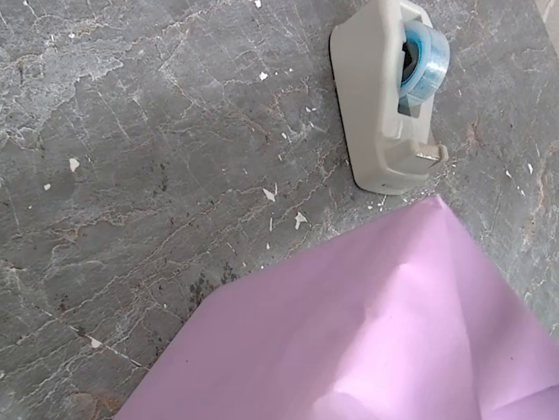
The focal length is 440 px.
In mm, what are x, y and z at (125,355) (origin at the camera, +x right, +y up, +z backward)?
(-70, -61, -189)

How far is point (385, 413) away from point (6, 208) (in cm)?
16.9

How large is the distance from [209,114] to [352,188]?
4.34 inches

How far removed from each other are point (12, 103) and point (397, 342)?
189 mm

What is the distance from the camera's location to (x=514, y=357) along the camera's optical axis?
4.75 inches

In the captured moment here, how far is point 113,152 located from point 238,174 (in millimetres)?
72

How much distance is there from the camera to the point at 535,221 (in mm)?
452

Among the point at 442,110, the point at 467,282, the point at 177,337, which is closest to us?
the point at 467,282

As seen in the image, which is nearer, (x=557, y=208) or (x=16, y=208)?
(x=16, y=208)

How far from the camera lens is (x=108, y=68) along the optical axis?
0.229 metres

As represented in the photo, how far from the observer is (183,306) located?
0.213 meters

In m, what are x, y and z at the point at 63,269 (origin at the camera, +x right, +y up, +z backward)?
(-0.095, -0.024, -0.185)

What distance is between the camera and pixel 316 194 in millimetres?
291

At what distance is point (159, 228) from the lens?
8.58 inches

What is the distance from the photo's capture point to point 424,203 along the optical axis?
0.126 m

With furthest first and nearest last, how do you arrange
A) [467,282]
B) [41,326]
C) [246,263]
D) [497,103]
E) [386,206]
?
[497,103] → [386,206] → [246,263] → [41,326] → [467,282]

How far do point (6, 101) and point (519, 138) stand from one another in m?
0.464

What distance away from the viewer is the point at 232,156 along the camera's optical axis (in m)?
0.259

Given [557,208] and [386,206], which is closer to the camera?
[386,206]

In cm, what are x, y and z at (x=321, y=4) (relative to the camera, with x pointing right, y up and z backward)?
(2.9, 14.1, -35.2)

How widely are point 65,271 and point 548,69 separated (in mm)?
595

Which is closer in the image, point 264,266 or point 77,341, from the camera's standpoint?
point 77,341

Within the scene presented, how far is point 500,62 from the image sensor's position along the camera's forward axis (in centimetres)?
50.7
